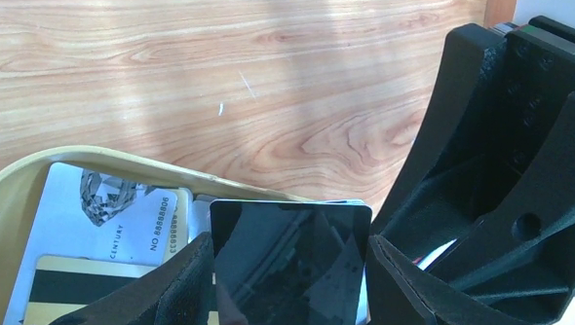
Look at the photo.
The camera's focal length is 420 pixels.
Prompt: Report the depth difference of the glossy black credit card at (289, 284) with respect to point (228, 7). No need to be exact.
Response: -0.09 m

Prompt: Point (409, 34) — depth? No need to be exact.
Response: 0.33 m

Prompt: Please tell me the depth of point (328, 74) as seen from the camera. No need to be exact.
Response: 0.28 m

